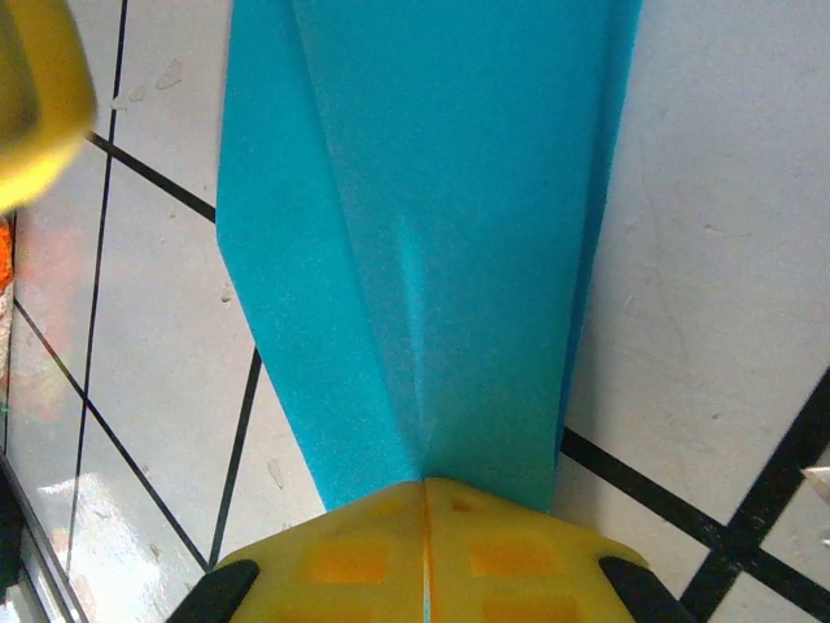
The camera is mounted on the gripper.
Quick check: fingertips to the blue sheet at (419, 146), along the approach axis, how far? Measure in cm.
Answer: 2.1cm.
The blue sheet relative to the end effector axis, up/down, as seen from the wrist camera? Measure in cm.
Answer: Up by 6.0cm.
